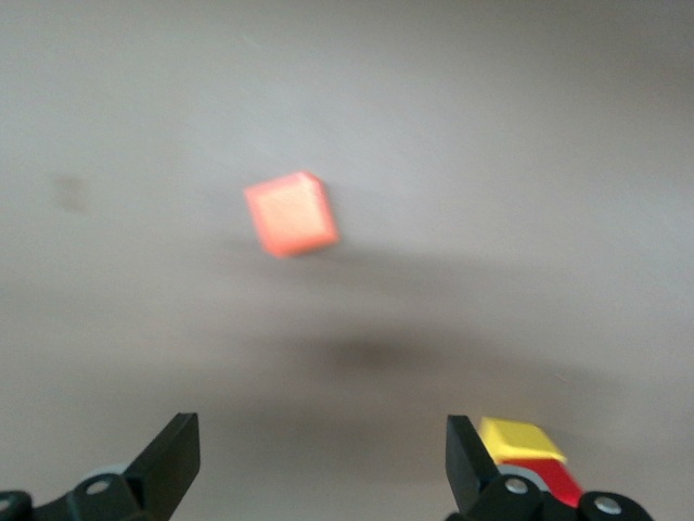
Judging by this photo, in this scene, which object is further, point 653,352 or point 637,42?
point 653,352

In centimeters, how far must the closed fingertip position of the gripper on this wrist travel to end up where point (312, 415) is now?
23.1

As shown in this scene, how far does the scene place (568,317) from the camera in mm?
370

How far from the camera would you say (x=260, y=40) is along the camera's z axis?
33.4 centimetres

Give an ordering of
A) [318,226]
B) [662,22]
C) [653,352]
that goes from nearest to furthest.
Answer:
[318,226]
[662,22]
[653,352]

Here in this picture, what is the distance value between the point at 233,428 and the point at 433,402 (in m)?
0.184

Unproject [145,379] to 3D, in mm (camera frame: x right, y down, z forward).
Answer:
(-184, 103, 376)

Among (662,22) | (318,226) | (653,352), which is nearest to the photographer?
(318,226)

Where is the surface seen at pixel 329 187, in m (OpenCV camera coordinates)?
(-0.018, -0.065, 0.352)

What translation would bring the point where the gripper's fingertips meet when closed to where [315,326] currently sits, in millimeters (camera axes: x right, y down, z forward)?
(-21, -9, 206)

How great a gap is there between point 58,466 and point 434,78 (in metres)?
0.482

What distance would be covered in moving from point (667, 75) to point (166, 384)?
0.500m

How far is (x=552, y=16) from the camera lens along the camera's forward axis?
333 mm

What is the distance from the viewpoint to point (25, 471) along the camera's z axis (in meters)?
0.388

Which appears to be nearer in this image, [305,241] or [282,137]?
[305,241]

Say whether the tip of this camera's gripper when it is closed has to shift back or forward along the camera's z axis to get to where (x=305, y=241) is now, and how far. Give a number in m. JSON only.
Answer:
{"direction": "forward", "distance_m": 0.146}

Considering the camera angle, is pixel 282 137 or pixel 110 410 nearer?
pixel 282 137

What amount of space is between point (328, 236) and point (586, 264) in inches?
8.95

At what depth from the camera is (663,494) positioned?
39.6 centimetres

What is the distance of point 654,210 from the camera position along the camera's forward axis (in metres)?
0.356

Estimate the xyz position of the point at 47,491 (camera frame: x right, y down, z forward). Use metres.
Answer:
(-0.284, 0.211, 0.391)

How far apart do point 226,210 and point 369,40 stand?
18.0 cm

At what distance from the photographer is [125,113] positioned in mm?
342

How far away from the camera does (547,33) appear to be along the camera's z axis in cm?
33.4

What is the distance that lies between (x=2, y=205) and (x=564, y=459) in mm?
548

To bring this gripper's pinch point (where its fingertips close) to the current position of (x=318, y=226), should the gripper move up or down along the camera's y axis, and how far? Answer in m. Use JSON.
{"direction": "up", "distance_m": 0.091}

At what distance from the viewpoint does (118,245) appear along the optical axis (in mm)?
358
